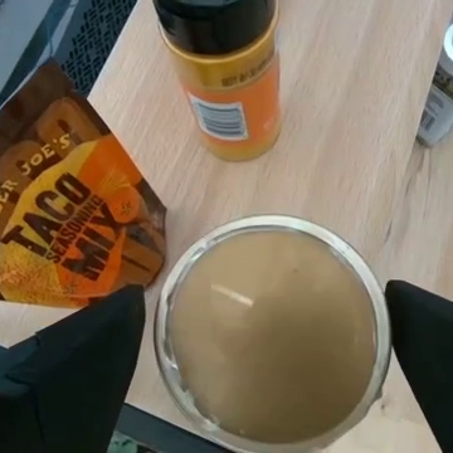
If someone said the camera shows the taco seasoning packet near [16, 215] on the gripper's right, would you disagree or agree?
Disagree

If a sheet were pulled sideways across the picture so it covered the taco seasoning packet near [16, 215] before the tan-lidded spice jar near [271, 330], which side would it come from, right or left?
Left

Subtracting the camera distance of the taco seasoning packet near [16, 215] from that of the tan-lidded spice jar near [271, 330], is the result positive or negative?
Negative

Would it be correct to say the taco seasoning packet near [16, 215] sits farther from the lens than the tan-lidded spice jar near [271, 330]?
Yes

